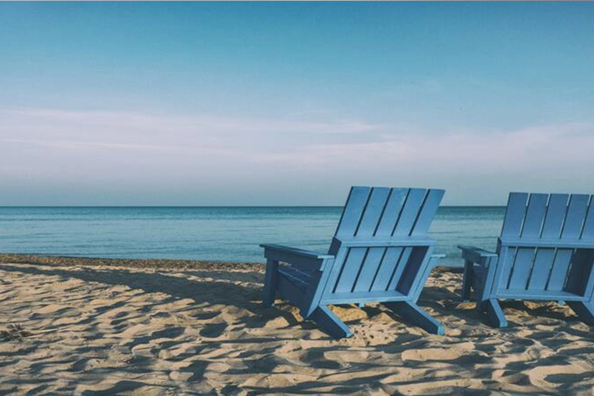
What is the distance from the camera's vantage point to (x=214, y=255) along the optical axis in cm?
1326

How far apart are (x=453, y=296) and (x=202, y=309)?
252 cm

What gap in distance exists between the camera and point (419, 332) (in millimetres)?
3637

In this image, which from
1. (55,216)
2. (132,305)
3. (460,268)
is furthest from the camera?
(55,216)

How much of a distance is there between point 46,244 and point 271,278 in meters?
14.0

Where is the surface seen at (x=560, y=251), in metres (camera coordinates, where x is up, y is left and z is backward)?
(-0.43, -2.11, -4.06)

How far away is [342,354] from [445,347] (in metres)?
0.68

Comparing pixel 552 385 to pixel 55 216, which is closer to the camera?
pixel 552 385

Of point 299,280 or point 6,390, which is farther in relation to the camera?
point 299,280

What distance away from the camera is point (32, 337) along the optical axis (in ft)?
11.3

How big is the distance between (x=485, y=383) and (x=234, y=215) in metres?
48.0

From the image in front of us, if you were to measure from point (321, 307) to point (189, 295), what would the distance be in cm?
189

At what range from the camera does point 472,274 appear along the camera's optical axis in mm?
4730

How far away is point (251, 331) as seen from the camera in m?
3.62

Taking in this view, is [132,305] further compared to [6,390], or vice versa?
[132,305]

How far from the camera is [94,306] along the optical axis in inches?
179

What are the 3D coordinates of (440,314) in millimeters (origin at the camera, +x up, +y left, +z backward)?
(-990, -1220, -4320)

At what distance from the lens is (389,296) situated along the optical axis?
155 inches

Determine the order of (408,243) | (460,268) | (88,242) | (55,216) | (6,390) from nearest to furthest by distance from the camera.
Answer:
(6,390), (408,243), (460,268), (88,242), (55,216)

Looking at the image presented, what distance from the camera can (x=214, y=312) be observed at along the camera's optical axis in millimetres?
4270

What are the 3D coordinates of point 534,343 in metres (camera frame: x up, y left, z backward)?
(-0.96, -1.57, -3.36)

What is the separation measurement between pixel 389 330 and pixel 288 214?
51792mm

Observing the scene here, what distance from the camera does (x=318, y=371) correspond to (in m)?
2.77
